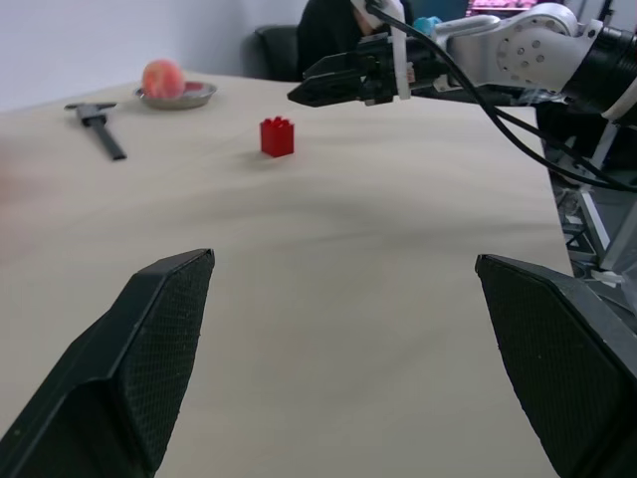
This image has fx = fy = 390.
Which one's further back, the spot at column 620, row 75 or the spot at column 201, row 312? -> It's the spot at column 620, row 75.
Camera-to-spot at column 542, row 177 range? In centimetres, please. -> Estimated at 44.0cm.
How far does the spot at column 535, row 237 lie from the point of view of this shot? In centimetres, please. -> 33.8cm or so.
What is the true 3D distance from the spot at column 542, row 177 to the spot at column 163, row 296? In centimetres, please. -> My estimate is 47.1cm.
